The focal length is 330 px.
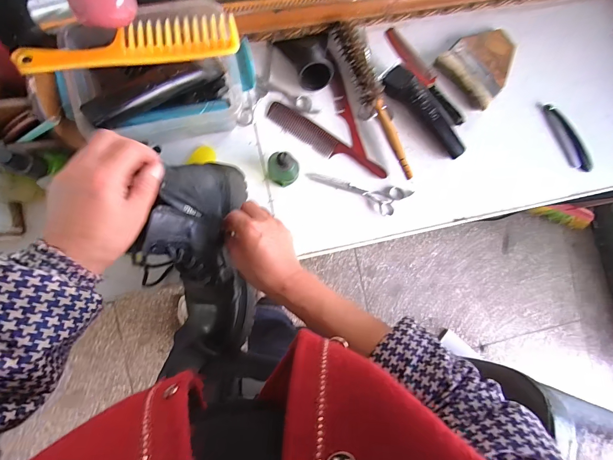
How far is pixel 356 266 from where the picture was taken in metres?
1.296

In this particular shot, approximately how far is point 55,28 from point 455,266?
140.2 cm

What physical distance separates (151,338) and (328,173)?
1.033 m

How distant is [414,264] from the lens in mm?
1335

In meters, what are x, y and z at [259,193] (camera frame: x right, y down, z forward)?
(-0.073, -0.056, 0.499)

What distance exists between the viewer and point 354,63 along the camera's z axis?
48.9cm

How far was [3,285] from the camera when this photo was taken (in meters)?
0.220

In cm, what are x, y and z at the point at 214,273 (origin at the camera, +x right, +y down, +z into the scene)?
(-11.0, 5.2, 38.9)

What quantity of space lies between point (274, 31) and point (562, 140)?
20.44 inches

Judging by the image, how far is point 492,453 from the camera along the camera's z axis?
0.220 meters

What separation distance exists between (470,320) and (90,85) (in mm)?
1464

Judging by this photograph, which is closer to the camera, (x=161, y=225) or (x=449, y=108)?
(x=161, y=225)

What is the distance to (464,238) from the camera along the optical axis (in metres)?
1.384

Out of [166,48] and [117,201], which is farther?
[166,48]

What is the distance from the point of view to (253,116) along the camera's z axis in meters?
0.498

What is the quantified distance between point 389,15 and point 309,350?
0.523m

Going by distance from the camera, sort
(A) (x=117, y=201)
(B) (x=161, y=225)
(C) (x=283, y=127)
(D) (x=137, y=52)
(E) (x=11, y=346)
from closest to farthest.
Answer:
(E) (x=11, y=346) < (A) (x=117, y=201) < (B) (x=161, y=225) < (D) (x=137, y=52) < (C) (x=283, y=127)

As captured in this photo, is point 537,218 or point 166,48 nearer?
point 166,48

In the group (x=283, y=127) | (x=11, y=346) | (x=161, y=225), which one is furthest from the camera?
(x=283, y=127)

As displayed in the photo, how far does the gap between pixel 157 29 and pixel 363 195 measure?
1.137ft

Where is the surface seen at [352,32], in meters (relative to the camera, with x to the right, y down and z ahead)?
(0.069, -0.292, 0.483)

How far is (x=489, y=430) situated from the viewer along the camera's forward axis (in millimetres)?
233

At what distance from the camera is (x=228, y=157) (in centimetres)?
49.3
